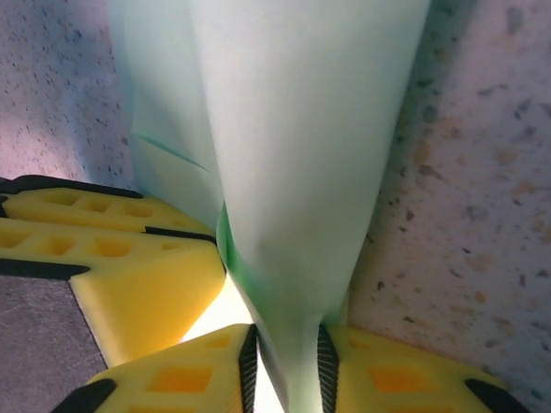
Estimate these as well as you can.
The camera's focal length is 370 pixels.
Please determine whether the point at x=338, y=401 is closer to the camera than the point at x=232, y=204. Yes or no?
Yes

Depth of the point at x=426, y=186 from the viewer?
2.5 inches

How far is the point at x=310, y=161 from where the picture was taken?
2.9 inches

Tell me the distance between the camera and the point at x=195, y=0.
3.0 inches

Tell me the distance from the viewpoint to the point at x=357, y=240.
3.0 inches

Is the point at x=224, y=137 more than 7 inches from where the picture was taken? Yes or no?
No

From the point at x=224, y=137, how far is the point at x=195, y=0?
1.2 inches

